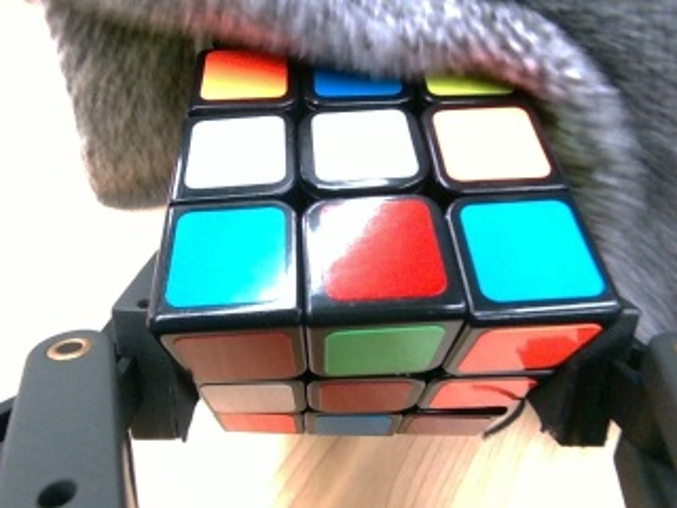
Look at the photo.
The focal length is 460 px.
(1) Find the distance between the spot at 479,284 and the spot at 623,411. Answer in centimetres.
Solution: Roughly 3.3 centimetres
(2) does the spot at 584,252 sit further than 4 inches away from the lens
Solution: No
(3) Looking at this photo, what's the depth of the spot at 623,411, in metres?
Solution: Roughly 0.075 metres
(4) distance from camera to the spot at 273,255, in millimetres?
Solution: Roughly 68 millimetres
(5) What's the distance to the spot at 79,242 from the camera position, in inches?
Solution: Roughly 7.4 inches
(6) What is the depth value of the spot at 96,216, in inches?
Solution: Roughly 7.8 inches
